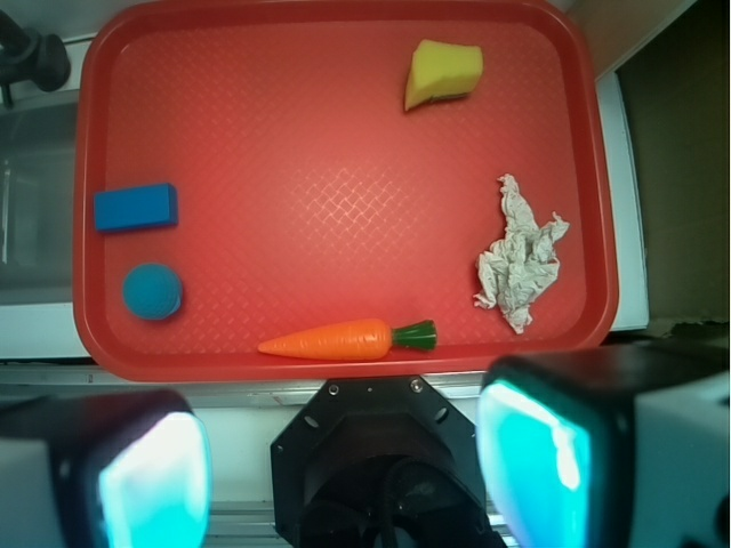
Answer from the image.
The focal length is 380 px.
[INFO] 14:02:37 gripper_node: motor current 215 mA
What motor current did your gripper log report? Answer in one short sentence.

The log reported a motor current of 215 mA.

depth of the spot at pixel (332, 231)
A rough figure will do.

295 mm.

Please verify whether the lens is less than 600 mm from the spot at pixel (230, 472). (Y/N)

Y.

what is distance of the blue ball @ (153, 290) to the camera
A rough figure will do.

263 mm.

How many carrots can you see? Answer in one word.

One

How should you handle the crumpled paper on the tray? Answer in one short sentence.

Pinch it gently so that it doesn't tear.

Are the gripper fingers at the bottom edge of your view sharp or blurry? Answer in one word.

Blurry

